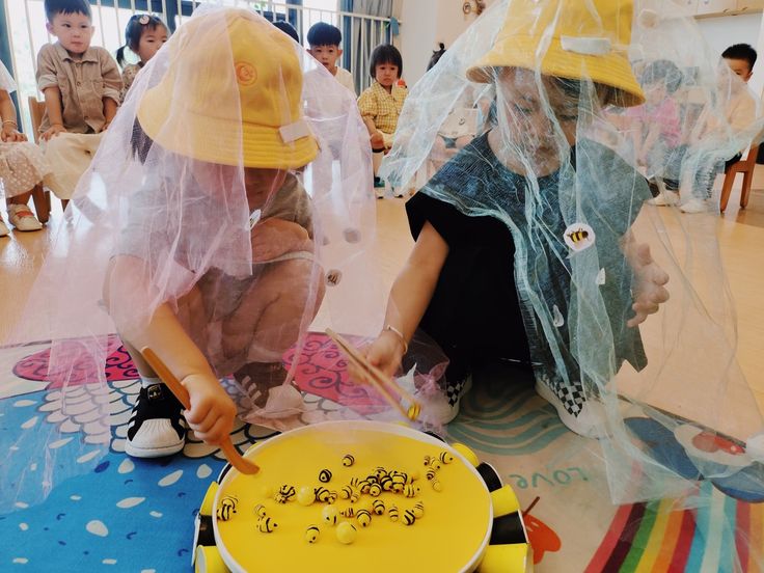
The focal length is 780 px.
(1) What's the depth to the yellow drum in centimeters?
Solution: 98.1 cm.
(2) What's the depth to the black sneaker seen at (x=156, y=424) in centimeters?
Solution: 118.6 cm.
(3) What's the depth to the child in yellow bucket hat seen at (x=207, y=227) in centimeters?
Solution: 102.8 cm.
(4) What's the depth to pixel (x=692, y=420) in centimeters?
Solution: 113.9 cm.
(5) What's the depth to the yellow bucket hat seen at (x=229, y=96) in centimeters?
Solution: 97.1 cm.
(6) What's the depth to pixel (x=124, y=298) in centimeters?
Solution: 103.0 cm.
